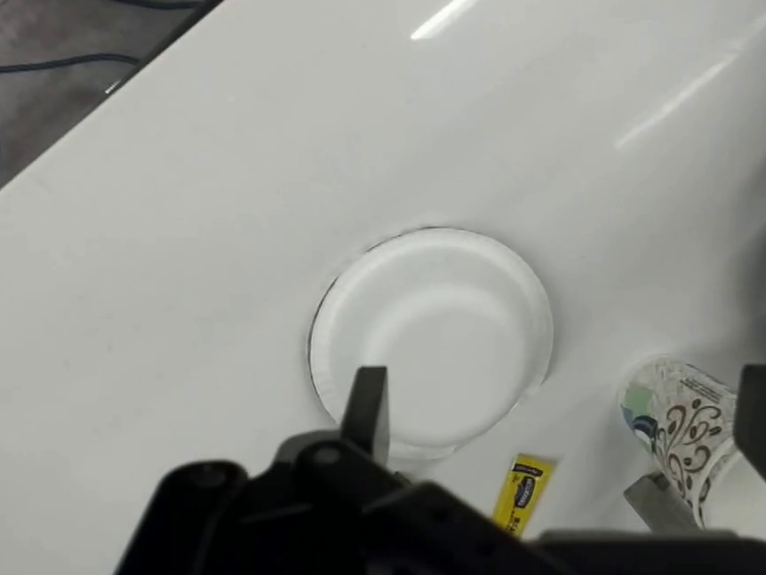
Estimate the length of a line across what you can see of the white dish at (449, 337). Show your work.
True size ≈ 12.6 cm
Edges: (355, 260), (502, 418)
Size in pixels = sqrt((502 - 355)^2 + (418 - 260)^2) = 216 px
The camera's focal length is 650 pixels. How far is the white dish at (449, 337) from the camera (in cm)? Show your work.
Distance from the camera = focal length * true size / size in pixels = 650 * 12.6 / 216 = 37.9 cm
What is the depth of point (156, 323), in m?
0.359
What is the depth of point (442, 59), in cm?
34.9
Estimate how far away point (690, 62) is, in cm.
38.7
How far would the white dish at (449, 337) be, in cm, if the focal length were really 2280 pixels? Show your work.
Distance from the camera = focal length * true size / size in pixels = 2280 * 12.6 / 216 = 133.0 cm
